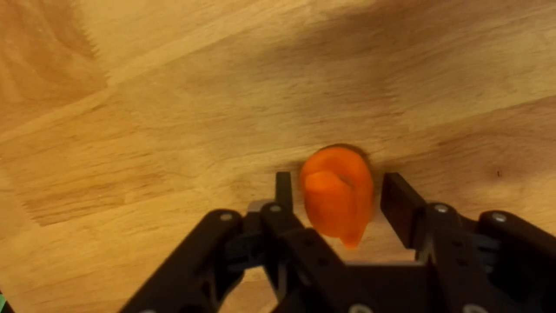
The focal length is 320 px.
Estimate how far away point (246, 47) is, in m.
0.17
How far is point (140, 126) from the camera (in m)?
0.20
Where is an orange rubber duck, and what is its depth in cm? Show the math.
Position in the image: (336, 179)
Edges: (330, 146), (348, 248)
Size in pixels = √((348 − 330)² + (248 − 146)²) = 104 px
True size ≈ 5.6 cm
Depth = focal length × true size ÷ size in pixels = 320 × 5.6 ÷ 104 = 17.2 cm
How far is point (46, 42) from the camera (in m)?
0.20
